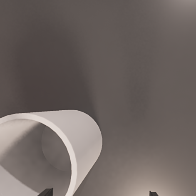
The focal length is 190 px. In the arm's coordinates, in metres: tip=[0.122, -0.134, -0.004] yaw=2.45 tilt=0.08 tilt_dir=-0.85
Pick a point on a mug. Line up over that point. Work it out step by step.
Mug: pixel (40, 154)
Spot straight below the gripper: (112, 164)
Error right in the image: about -0.070 m
Error up in the image: about 0.009 m
Image right, in the arm's axes = (cos(yaw), sin(yaw)) = (cos(2.45), sin(2.45)) = (-0.770, 0.638)
Image up, in the arm's axes = (-sin(yaw), cos(yaw)) = (-0.638, -0.770)
Move = error right * image right + error up * image up = -0.070 * (-0.770, 0.638) + 0.009 * (-0.638, -0.770) = (0.048, -0.052) m
Goal = tip + move = (0.122, -0.134) + (0.048, -0.052) = (0.170, -0.186) m
Distance to move = sqrt(0.048^2 + (-0.052)^2) = 0.071 m
Already lined up (within 0.02 m)? 0.071 >= 0.02, so no
